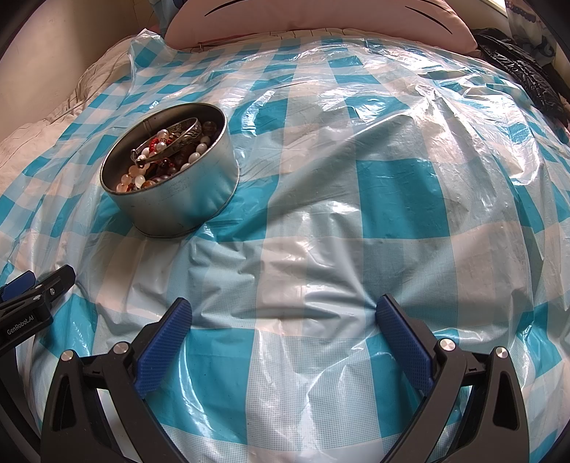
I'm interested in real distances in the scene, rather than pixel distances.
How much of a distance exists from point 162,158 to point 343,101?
0.535 feet

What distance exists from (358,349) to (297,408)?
38 mm

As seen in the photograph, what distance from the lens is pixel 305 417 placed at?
70 millimetres

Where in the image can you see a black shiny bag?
[520,69]

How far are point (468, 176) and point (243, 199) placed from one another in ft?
0.50

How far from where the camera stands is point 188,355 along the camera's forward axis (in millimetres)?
86

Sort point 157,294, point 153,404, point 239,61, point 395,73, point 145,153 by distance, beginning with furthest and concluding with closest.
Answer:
1. point 239,61
2. point 395,73
3. point 145,153
4. point 157,294
5. point 153,404

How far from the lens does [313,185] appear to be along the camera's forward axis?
0.14 metres

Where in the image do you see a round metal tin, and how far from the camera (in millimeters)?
(188, 197), 118 millimeters

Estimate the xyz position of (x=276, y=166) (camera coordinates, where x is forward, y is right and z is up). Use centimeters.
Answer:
(15.4, -0.6, 4.6)

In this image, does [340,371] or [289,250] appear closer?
[340,371]

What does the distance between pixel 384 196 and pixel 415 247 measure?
0.118ft

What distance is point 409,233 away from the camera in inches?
4.38

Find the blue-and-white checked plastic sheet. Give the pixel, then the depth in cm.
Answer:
(393, 183), 12.5 cm

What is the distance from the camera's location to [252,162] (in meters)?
0.16

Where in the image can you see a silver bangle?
[181,138]

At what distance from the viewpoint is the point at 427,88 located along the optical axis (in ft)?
0.54

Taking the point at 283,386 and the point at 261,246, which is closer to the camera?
the point at 283,386

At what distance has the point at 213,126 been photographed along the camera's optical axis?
14.1cm

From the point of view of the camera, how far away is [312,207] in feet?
0.42

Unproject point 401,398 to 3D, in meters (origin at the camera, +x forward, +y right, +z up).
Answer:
(0.069, 0.052, -0.073)
